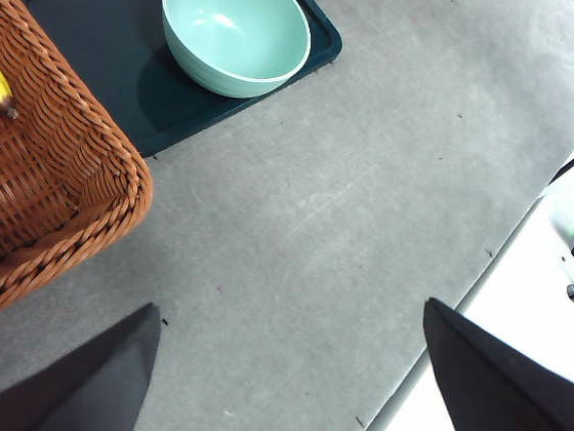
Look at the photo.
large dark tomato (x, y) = can't see any large dark tomato
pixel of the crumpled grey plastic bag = can't see any crumpled grey plastic bag
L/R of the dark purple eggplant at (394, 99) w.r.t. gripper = can't see any dark purple eggplant
